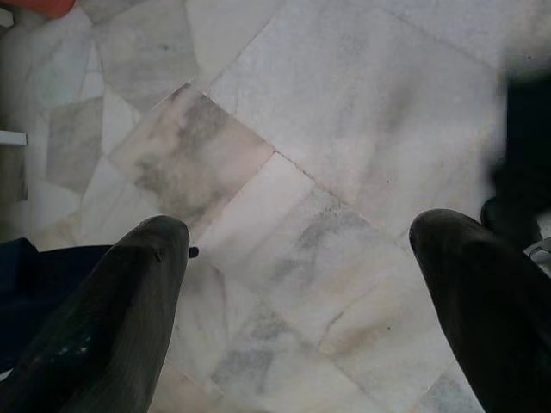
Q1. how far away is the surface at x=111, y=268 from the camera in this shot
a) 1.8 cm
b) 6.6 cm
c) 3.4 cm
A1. b)

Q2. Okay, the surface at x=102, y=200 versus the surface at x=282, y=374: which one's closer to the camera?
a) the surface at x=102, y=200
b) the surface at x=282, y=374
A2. b)

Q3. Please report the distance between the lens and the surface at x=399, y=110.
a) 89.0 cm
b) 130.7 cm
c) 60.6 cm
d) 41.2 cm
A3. c)

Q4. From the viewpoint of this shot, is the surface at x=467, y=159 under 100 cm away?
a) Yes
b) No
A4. a)

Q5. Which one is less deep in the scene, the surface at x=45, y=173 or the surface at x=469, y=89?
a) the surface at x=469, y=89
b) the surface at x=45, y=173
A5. a)

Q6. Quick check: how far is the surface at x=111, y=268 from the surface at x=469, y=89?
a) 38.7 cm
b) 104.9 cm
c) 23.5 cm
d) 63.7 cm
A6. d)

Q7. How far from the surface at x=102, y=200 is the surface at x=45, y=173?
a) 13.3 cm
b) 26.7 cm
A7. b)

